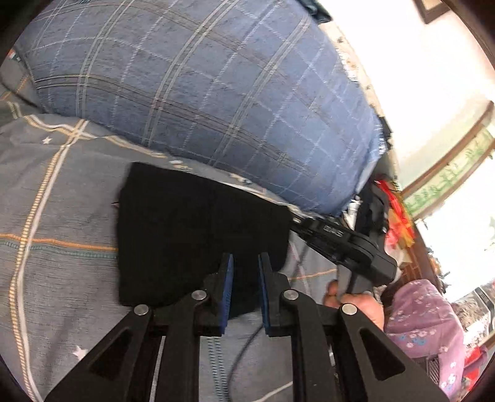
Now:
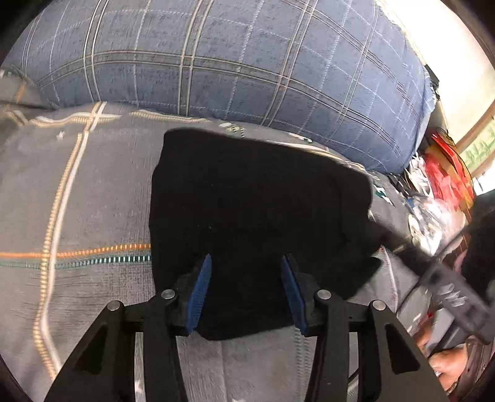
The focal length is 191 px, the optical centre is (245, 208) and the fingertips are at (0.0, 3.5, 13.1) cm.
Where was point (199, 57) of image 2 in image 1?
[168, 101]
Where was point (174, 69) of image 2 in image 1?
[147, 107]
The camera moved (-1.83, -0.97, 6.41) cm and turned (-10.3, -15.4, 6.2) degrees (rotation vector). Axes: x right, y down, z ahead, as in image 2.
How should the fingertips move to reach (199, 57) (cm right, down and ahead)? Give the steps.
In image 1: (168, 101)
Lens distortion: too large to triangulate
Estimated depth ~ 20.2 cm
Right of the camera ~ -6.6 cm
Down from the camera ~ -21.3 cm
From the fingertips = (right, down, depth) - fingertips = (-6.6, -21.3, 20.2) - (0.0, 3.5, 13.1) = (-6.6, -24.8, 7.1) cm
Would the fingertips close on that exact spot? no
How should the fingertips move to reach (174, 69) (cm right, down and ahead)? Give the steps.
In image 1: (147, 107)
Lens distortion: too large to triangulate
Estimated depth ~ 20.4 cm
Right of the camera ~ -10.1 cm
Down from the camera ~ -19.8 cm
From the fingertips = (right, down, depth) - fingertips = (-10.1, -19.8, 20.4) - (0.0, 3.5, 13.1) = (-10.1, -23.3, 7.3) cm
Would the fingertips close on that exact spot? no
